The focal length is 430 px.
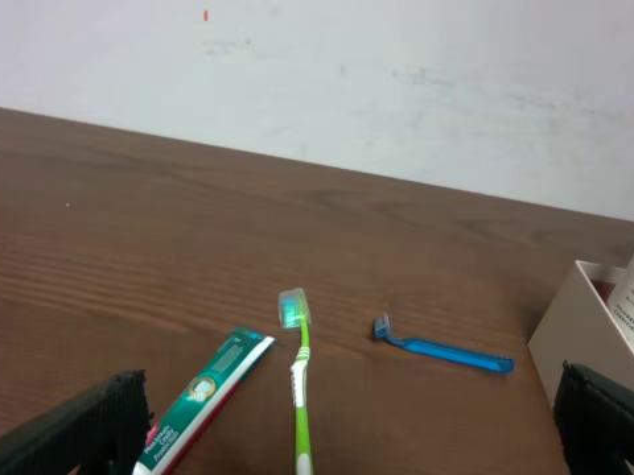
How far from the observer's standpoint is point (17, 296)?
0.331 metres

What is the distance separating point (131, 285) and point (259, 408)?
0.515 feet

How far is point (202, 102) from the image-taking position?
587mm

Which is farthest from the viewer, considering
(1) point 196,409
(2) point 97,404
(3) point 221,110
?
(3) point 221,110

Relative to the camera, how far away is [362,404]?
0.947 ft

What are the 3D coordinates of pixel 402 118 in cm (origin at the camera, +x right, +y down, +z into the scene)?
(11.5, -16.0, 56.9)

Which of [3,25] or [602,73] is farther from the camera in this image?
[3,25]

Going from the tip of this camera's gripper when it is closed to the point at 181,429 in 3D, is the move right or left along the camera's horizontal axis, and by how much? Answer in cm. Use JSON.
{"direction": "left", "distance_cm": 7.9}

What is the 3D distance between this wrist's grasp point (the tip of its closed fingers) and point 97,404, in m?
0.048

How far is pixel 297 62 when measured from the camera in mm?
546

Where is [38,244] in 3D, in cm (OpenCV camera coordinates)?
(-24.0, 0.6, 38.5)

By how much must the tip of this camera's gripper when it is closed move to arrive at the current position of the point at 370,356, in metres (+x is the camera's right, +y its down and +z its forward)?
(0.036, 0.057, 0.230)

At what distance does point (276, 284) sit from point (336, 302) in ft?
0.182

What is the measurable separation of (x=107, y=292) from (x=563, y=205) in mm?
598

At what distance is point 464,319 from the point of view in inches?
14.77

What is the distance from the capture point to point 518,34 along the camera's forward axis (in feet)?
1.640

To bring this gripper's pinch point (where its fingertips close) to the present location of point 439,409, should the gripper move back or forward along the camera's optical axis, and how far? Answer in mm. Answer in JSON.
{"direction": "forward", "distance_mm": 197}

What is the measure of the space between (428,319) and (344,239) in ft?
0.439

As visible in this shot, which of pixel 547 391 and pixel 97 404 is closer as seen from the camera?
pixel 97 404

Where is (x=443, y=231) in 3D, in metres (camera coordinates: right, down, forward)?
(0.151, -0.007, 0.505)

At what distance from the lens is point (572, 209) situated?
612 mm

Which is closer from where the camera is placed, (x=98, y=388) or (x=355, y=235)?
(x=98, y=388)

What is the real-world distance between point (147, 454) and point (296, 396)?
9.2 cm

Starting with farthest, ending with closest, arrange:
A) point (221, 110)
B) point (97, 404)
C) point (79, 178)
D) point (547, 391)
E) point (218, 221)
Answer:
point (221, 110)
point (79, 178)
point (218, 221)
point (547, 391)
point (97, 404)

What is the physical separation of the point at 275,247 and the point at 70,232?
186 millimetres

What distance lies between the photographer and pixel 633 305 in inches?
9.58

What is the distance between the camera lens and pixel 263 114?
1.923ft
